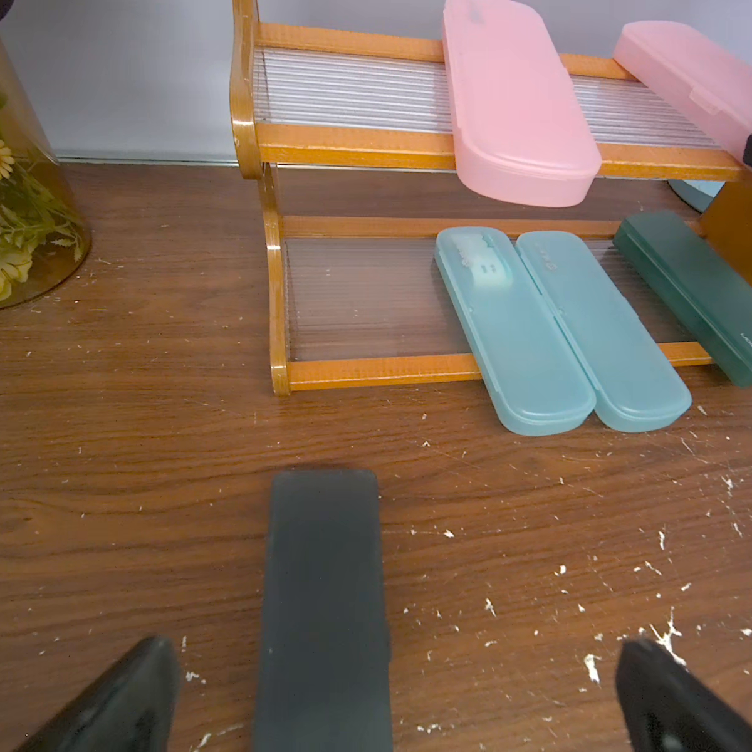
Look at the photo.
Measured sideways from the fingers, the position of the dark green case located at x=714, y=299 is 283 millimeters right.
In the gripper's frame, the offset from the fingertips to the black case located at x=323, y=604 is 47 millimeters left, 107 millimeters down and 97 millimeters forward.
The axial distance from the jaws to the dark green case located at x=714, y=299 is 327 millimeters.
